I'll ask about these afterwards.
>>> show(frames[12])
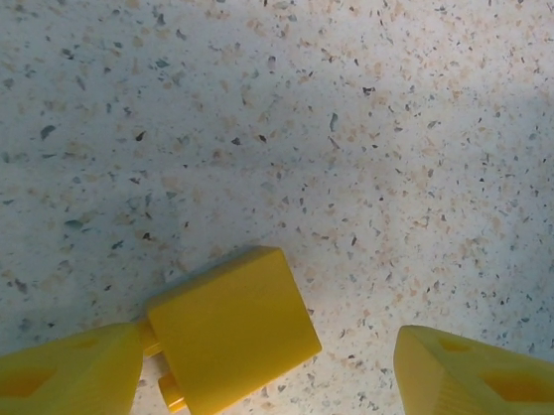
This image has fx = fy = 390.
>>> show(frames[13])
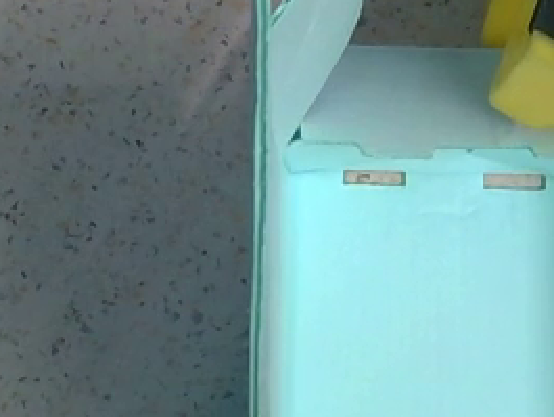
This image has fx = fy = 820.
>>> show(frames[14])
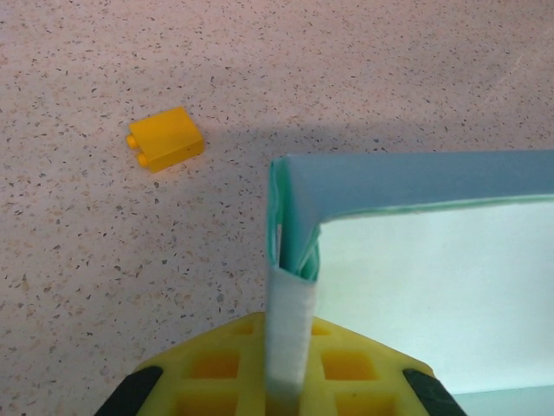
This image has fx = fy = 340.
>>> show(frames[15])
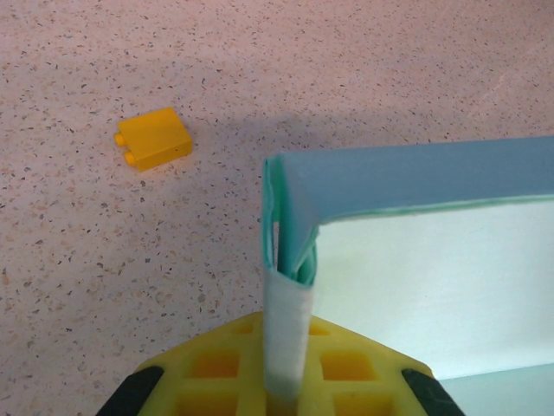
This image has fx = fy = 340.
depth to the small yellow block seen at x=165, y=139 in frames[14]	21.6 cm
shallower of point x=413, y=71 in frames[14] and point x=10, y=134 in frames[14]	point x=10, y=134 in frames[14]
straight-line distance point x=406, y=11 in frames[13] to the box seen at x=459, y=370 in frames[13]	11.8 cm
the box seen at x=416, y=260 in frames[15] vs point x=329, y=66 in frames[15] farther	point x=329, y=66 in frames[15]
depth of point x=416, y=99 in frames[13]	22.5 cm
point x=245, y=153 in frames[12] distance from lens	11.9 cm
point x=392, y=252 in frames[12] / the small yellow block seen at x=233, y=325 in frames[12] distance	6.5 cm
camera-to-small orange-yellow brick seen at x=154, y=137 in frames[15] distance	21.9 cm
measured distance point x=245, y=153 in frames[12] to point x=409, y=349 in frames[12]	7.0 cm
